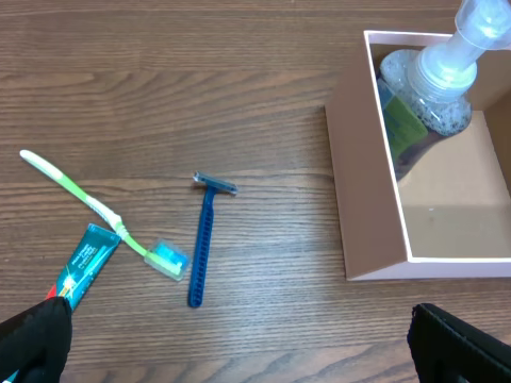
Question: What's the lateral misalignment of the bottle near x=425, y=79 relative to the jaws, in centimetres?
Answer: 13.3cm to the right

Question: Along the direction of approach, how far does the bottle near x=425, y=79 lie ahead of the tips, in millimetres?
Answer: approx. 191mm

